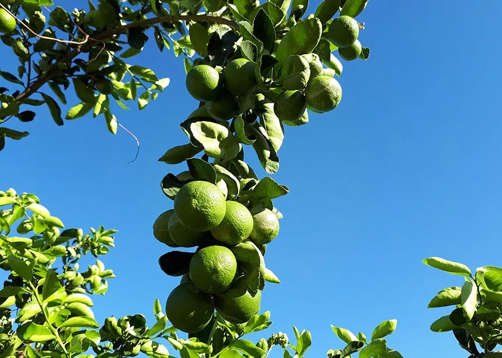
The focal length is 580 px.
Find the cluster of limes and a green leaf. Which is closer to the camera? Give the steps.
Cluster of limes: pixel (212, 254), depth ≈ 59.8 cm
Green leaf: pixel (448, 266), depth ≈ 77.7 cm
Comparison: 59.8 < 77.7
Closer to the camera: cluster of limes
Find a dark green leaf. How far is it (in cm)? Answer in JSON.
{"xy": [300, 39], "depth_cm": 69.0}
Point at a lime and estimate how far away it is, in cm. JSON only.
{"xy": [199, 206], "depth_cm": 57.6}
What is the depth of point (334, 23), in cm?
76.3
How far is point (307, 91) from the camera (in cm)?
69.1
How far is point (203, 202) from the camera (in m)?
0.58
